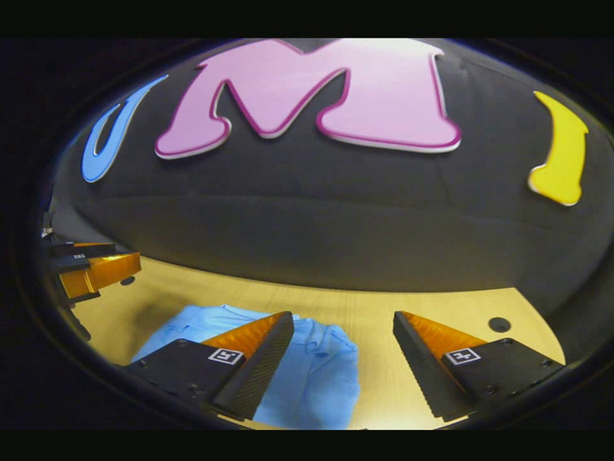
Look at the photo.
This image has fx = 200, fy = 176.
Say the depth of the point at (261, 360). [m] 0.074 m.
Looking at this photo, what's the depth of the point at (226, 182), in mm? 240 mm.
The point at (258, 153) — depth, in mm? 205 mm.
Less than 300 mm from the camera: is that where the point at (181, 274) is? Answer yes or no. No.
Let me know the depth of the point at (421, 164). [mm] 175 mm.
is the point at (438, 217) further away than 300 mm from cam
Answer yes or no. No.
